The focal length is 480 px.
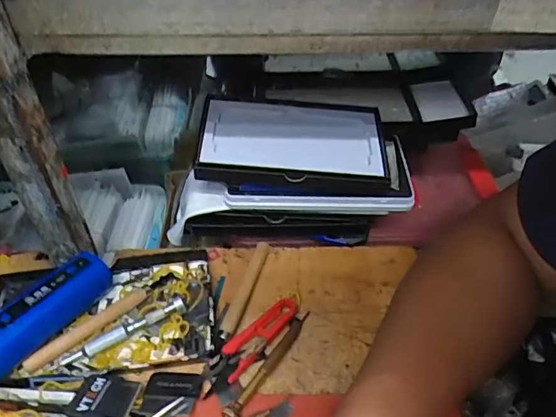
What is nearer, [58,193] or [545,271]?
[545,271]

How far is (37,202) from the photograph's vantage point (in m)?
0.358

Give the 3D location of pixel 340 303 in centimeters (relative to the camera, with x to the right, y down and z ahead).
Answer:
(5.2, 8.0, 40.1)

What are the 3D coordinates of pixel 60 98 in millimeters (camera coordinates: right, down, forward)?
(-334, -169, 733)

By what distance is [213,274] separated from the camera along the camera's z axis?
0.423m

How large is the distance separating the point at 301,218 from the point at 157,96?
1.330ft

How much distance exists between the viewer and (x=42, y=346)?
358 millimetres

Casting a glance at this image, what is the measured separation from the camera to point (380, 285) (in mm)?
414

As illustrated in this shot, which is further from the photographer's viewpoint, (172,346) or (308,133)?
(308,133)

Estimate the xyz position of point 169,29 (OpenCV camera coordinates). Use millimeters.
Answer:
(-69, -113, 301)

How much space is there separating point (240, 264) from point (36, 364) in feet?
0.581

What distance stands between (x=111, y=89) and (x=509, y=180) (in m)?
0.576

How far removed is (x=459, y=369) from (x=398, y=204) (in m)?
0.180

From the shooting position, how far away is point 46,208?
361 mm

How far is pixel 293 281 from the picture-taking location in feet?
1.369

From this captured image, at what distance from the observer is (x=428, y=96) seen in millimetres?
554

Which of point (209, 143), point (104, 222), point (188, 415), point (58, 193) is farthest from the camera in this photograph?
point (104, 222)

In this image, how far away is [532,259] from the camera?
337 mm

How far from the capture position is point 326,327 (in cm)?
38.5

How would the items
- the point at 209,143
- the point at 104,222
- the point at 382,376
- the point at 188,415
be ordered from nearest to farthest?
the point at 382,376 → the point at 188,415 → the point at 209,143 → the point at 104,222

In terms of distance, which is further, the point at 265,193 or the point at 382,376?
the point at 265,193

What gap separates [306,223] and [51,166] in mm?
228

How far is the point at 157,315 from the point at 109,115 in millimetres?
412
